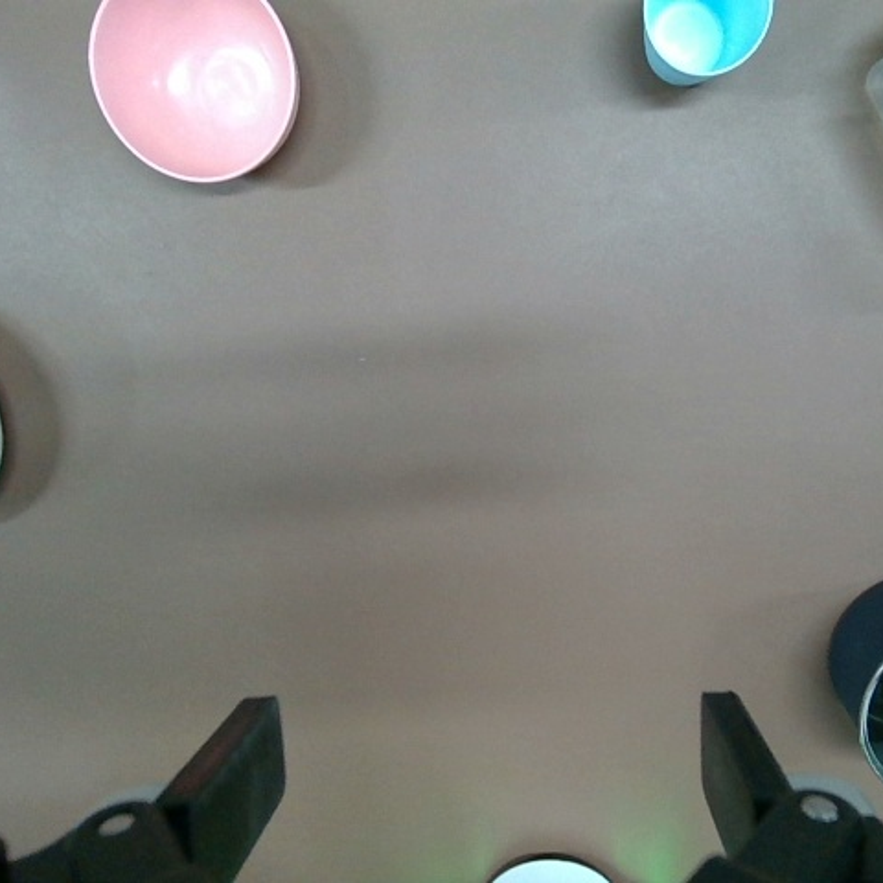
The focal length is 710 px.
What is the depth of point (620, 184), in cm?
53.0
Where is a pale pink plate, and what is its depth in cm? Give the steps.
Location: (195, 83)
Opposite edges: (94, 91), (297, 91)
Size in the image = 297 - 94 = 203 px
True size: about 13.6 cm
Distance = focal length * true size / size in the image = 710 * 13.6 / 203 = 47.6 cm
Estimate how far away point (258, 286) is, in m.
0.557
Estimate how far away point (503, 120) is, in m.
0.521
